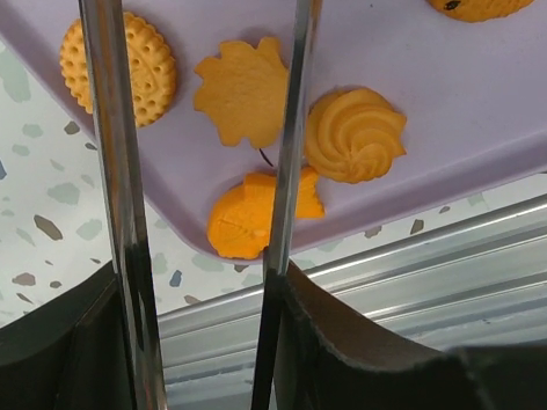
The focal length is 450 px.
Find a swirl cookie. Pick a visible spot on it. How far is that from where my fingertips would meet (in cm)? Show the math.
Where the fingertips would meet: at (204, 254), depth ≈ 14.8 cm
Swirl cookie: at (357, 133), depth ≈ 17.0 cm
Ahead = object depth - fingertip depth = 17.0 - 14.8 = 2.2 cm
Right of the fingertips ≈ 5.6 cm
Down from the fingertips ≈ -4.2 cm
Distance = sqrt(ahead^2 + right^2 + down^2) = sqrt(2.2^2 + 5.6^2 + (-4.2)^2) = 7.3 cm
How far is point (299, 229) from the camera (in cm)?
22.0
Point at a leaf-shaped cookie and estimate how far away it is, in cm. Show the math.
Location: (246, 89)
Edges: (197, 89), (287, 93)
Size in pixels = sqrt((287 - 197)^2 + (93 - 89)^2) = 90 px
Real size ≈ 3.4 cm
Depth = focal length * real size / size in pixels = 450 * 3.4 / 90 = 17.0 cm
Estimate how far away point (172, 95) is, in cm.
18.1
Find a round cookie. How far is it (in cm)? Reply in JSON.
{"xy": [147, 68], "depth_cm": 17.4}
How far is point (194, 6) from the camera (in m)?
0.17
